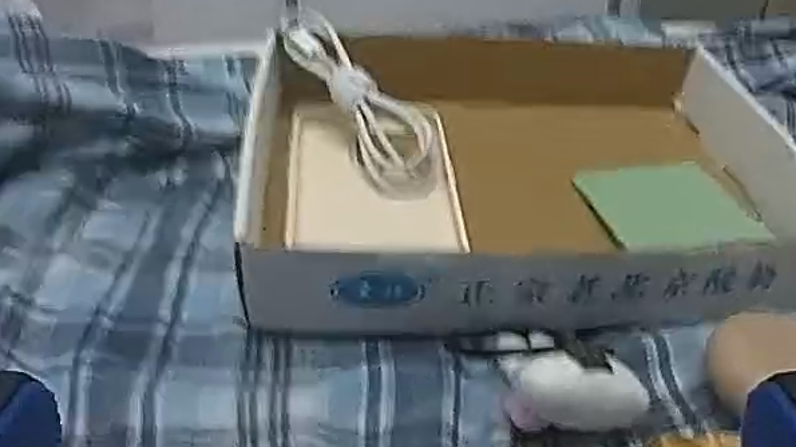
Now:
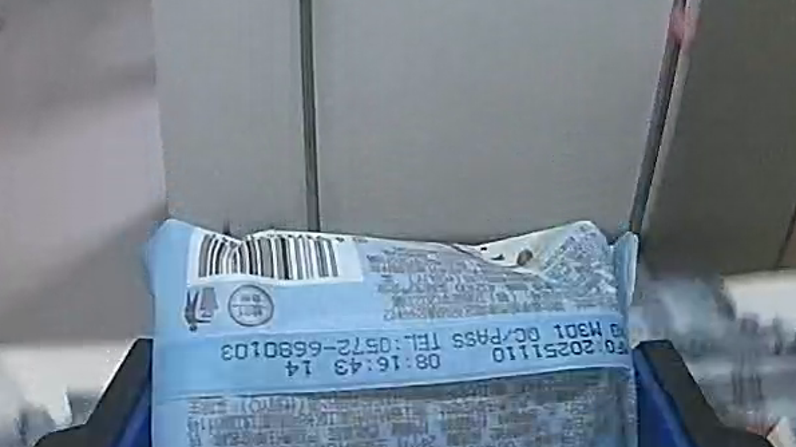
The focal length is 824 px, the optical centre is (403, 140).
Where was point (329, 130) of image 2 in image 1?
hidden
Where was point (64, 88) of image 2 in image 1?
hidden
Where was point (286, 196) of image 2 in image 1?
hidden
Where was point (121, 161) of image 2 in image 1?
hidden
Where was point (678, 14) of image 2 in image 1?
out of view
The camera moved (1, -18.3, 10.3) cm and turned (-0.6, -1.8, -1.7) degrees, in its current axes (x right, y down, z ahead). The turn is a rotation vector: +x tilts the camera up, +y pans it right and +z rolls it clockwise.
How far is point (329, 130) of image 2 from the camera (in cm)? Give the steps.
Same point in image 1: hidden, so can't triangulate
Depth by eye ~ 145.7 cm
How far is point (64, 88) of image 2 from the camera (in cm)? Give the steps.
Same point in image 1: hidden, so can't triangulate
Depth by eye ~ 227.5 cm
